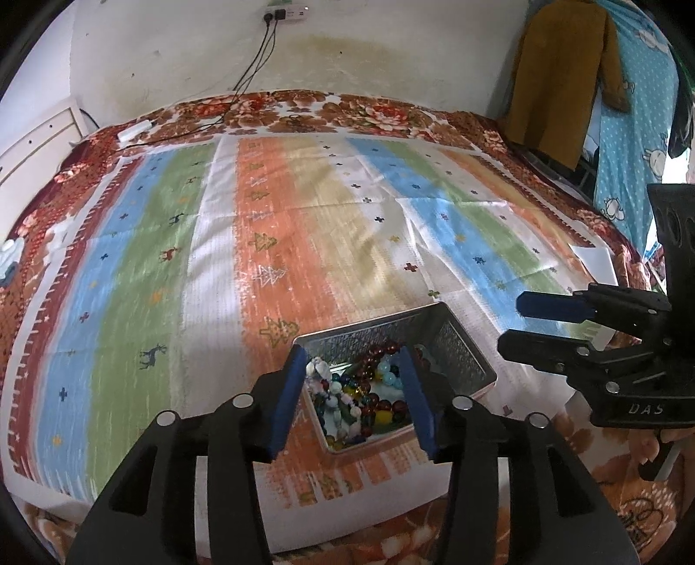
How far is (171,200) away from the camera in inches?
15.63

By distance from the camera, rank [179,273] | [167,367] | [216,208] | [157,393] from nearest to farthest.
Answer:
[157,393], [167,367], [179,273], [216,208]

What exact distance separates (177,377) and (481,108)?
162.7 centimetres

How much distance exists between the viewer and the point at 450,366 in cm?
23.0

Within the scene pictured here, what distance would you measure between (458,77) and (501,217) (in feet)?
3.176

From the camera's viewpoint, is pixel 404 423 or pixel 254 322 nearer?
pixel 404 423

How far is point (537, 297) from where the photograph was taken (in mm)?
153

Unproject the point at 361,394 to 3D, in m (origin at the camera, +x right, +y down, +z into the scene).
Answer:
(0.008, 0.094, 0.221)

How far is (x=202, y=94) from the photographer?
73.5 cm

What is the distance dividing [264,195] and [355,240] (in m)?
0.197

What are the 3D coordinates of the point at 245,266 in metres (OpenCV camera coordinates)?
(-0.136, -0.027, 0.320)

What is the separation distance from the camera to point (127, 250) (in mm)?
298

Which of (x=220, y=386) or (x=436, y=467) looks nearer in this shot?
(x=436, y=467)

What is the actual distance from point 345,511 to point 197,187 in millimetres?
559

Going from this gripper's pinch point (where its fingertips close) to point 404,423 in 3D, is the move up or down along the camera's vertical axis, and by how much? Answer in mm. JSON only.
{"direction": "down", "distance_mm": 86}

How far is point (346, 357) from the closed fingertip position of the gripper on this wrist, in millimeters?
108

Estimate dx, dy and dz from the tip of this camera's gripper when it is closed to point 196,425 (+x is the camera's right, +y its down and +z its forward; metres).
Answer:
(-0.048, 0.008, -0.065)

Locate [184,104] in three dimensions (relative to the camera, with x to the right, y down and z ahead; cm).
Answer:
(-66.9, -72.6, 71.8)

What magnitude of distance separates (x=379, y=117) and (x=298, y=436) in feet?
3.465

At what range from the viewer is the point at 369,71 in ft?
2.833

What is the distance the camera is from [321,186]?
48.7 centimetres

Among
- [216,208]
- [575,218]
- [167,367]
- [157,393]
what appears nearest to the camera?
[157,393]

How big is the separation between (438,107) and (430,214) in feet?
3.252

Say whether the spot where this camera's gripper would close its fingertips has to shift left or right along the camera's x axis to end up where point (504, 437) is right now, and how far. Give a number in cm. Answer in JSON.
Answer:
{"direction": "right", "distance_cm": 4.4}

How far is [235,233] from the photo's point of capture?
0.361 metres

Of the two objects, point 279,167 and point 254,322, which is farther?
point 279,167

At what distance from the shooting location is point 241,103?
784 millimetres
